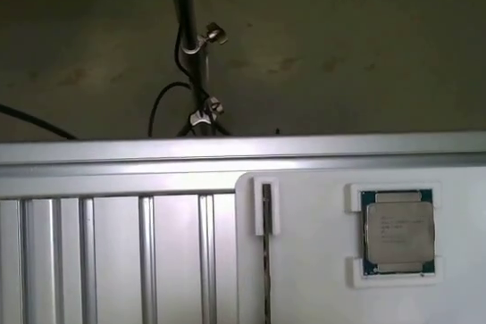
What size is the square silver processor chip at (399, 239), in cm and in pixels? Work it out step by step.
Real span ≈ 4.5 cm
Edges: (399, 198), (399, 270)
Span in the image = 270 - 198 = 72 px
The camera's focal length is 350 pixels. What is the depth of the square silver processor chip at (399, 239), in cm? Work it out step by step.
Depth = focal length × real span / span in the image = 350 × 4.5 / 72 = 21.9 cm
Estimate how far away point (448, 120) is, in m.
1.119
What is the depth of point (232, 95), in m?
1.111
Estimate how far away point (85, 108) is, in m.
1.096
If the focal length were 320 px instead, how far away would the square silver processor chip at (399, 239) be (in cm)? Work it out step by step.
Depth = focal length × real span / span in the image = 320 × 4.5 / 72 = 20.0 cm
